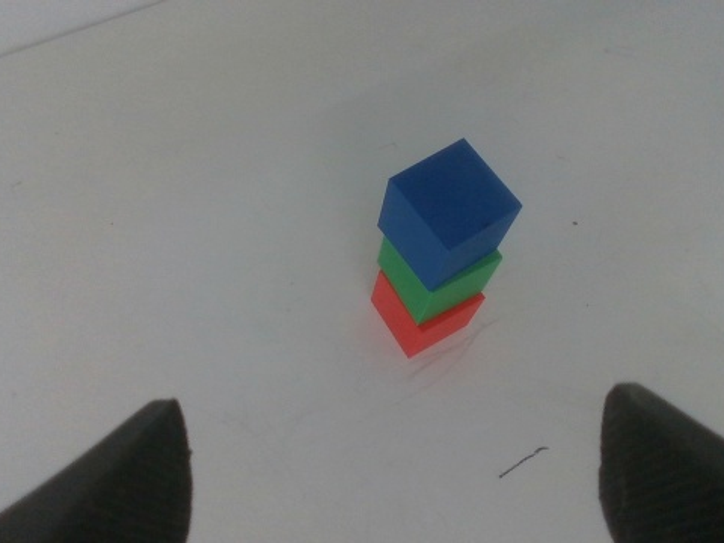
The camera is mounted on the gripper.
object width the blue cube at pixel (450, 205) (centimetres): 7
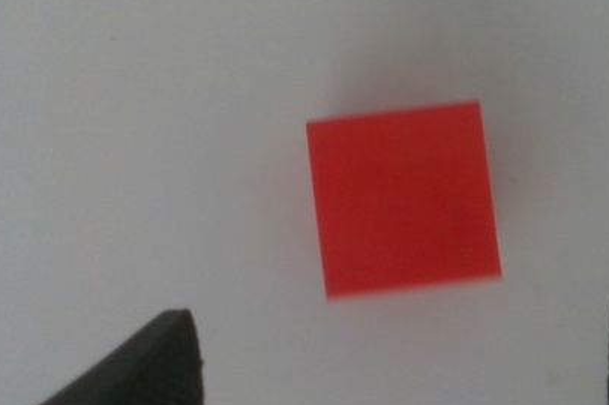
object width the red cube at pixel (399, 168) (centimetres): 5
